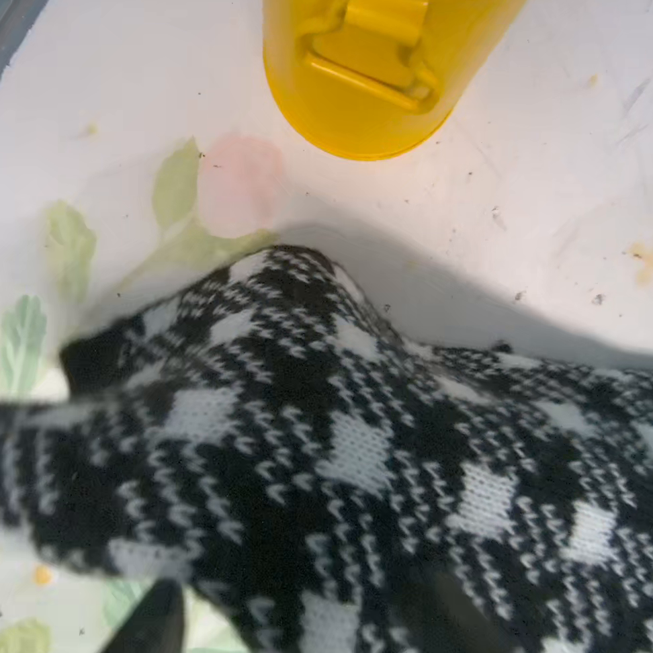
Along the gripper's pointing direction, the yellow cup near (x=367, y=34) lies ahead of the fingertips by 7 cm.
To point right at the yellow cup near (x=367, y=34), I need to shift 2 cm right and 10 cm up.
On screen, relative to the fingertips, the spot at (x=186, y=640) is lower.
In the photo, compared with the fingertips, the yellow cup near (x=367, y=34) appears higher.
